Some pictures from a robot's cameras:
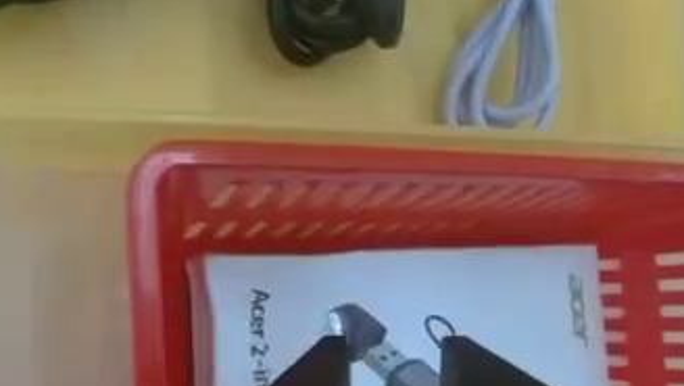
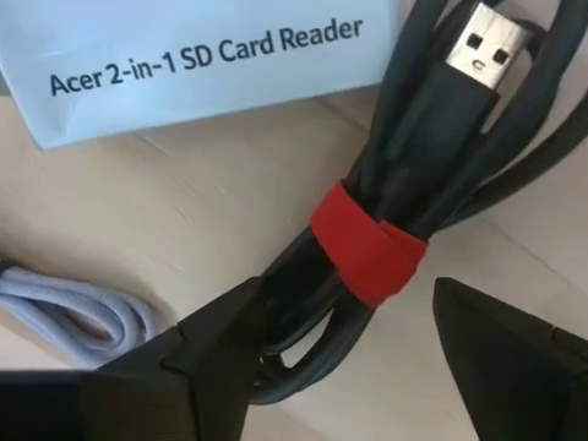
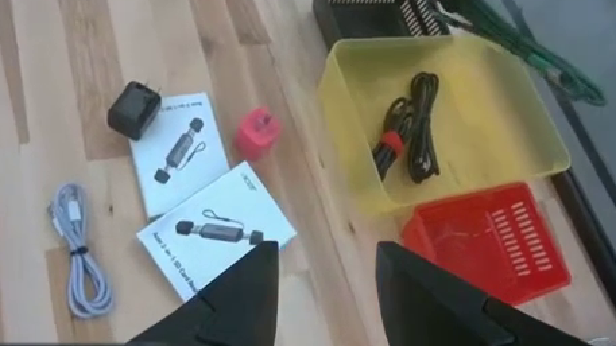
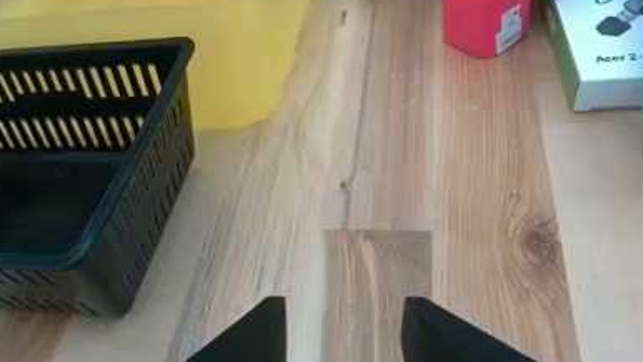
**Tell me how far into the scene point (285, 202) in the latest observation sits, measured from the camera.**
Approx. 22 centimetres.

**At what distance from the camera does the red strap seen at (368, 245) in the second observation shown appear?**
Approx. 9 centimetres.

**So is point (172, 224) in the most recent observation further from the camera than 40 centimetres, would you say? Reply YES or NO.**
NO.

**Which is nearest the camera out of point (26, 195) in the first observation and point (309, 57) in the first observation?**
Point (26, 195) in the first observation.

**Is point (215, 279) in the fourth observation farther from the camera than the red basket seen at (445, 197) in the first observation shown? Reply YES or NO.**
YES.

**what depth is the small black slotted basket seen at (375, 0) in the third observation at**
Approx. 58 centimetres.

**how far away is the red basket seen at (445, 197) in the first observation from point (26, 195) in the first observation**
Approx. 9 centimetres.

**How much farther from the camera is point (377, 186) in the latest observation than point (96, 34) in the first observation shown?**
6 centimetres.

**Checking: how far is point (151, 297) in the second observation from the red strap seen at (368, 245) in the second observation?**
Approx. 8 centimetres.

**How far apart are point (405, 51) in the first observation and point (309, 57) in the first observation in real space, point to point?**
Approx. 4 centimetres.

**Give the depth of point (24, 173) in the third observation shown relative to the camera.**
Approx. 37 centimetres.

